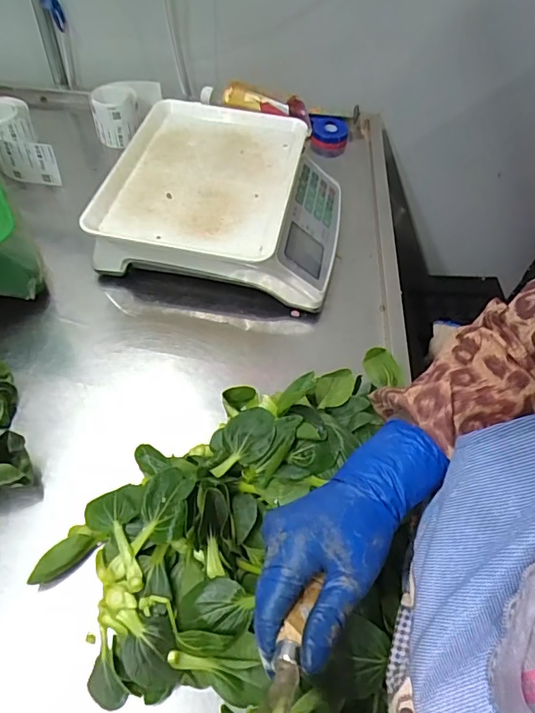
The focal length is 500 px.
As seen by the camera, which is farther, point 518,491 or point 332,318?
point 332,318

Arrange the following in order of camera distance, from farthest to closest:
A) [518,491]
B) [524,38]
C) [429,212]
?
[429,212]
[524,38]
[518,491]

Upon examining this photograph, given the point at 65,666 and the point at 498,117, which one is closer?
the point at 65,666

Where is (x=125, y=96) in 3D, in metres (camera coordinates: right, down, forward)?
(-0.210, -0.385, 0.737)

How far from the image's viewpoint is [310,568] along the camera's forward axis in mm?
284

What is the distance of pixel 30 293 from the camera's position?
556 mm

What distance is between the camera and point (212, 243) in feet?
1.731

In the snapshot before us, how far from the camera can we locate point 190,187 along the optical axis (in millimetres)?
589

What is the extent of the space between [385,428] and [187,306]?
1.075ft

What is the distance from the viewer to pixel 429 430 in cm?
33.7

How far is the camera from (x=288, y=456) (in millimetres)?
416

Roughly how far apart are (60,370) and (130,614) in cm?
26.1

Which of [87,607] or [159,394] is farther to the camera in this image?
[159,394]

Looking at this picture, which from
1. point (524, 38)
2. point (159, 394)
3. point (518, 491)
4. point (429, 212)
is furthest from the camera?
point (429, 212)

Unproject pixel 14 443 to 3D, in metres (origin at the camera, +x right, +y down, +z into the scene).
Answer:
(-0.217, 0.074, 0.427)

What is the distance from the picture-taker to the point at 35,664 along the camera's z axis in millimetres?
376

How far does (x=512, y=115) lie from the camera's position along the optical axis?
0.915 metres

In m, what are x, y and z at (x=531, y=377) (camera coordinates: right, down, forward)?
(0.186, 0.015, 0.350)

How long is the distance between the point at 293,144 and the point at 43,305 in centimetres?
36.6

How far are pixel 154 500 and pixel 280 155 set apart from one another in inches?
17.20

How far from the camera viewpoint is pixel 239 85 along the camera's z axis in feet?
2.404

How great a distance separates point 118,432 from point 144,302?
182 mm

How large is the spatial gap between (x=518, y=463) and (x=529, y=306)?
17.9 cm
